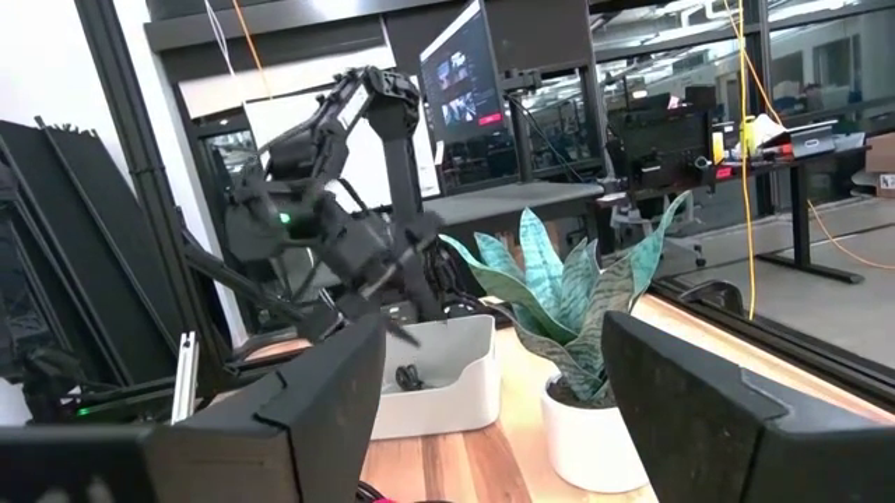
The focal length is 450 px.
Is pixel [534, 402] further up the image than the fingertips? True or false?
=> False.
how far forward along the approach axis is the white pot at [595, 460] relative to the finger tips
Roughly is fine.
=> 18 cm.
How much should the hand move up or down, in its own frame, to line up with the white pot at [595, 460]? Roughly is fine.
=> 23 cm down.
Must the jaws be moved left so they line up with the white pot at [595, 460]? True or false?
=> False.
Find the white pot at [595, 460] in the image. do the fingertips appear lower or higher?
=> Higher.
